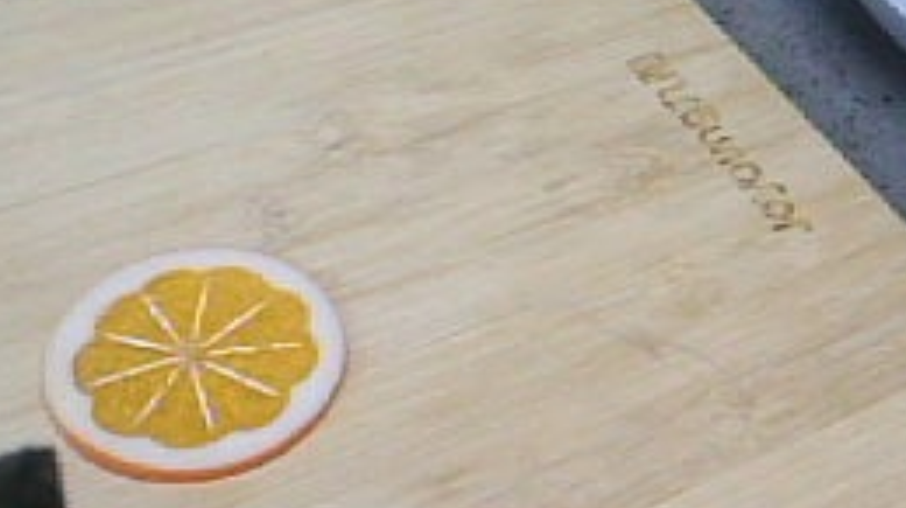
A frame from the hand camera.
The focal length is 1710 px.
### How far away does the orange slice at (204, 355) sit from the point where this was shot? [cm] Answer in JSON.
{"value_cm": 34.0}

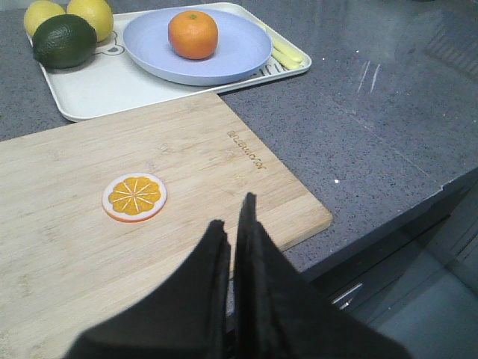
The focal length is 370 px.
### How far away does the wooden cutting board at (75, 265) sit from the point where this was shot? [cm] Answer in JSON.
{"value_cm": 28.9}

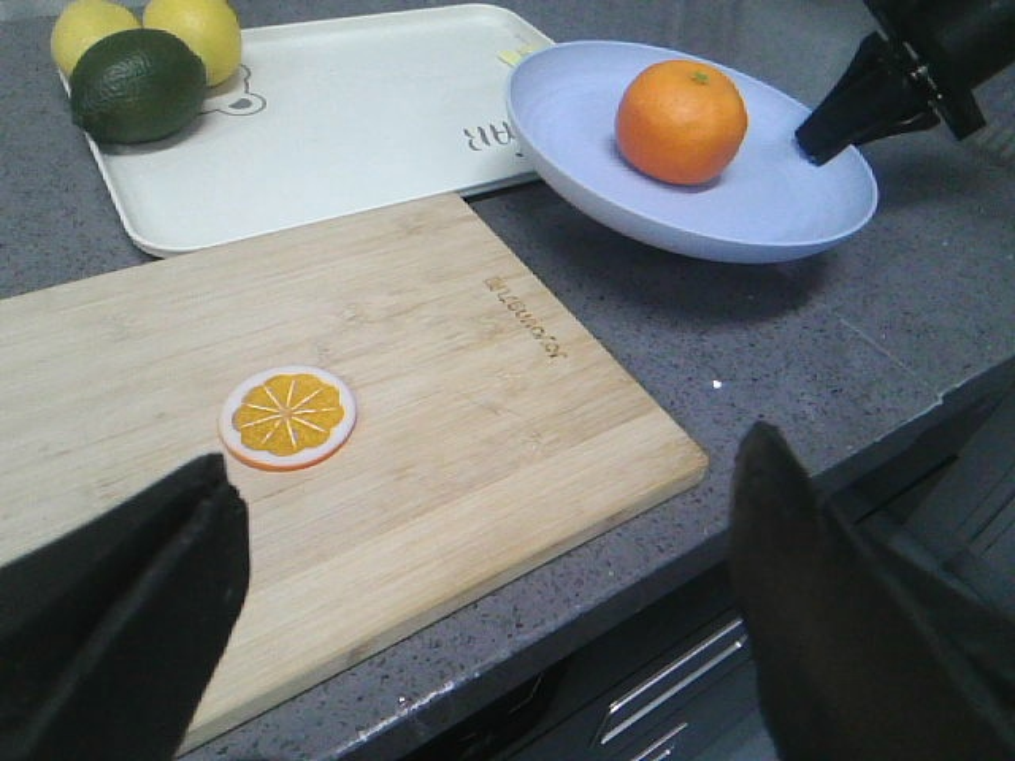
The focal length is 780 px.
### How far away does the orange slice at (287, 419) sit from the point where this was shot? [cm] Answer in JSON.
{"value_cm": 33.6}

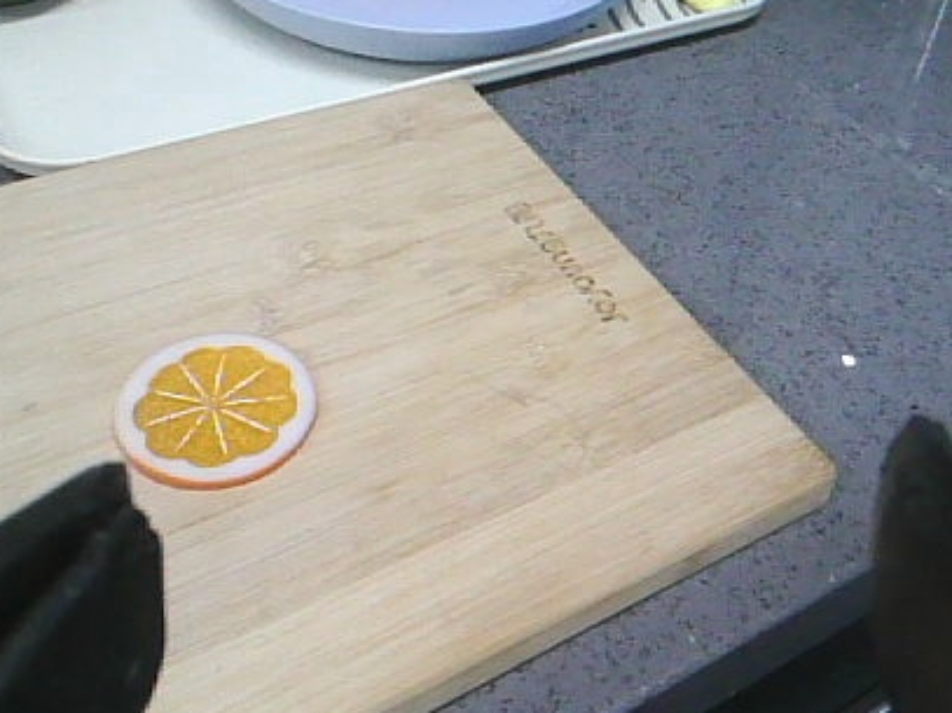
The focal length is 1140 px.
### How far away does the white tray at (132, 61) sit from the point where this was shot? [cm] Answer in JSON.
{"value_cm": 48.9}

